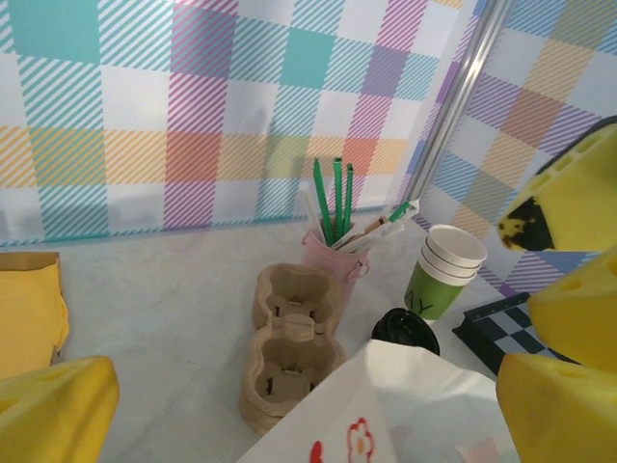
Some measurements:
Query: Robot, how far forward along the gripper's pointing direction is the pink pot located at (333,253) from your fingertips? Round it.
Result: Roughly 0.38 metres.
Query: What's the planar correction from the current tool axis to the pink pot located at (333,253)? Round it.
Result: 0.04 metres right, then 0.18 metres down.
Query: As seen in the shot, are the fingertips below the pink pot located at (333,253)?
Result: Yes.
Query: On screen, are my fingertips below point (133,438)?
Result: No.
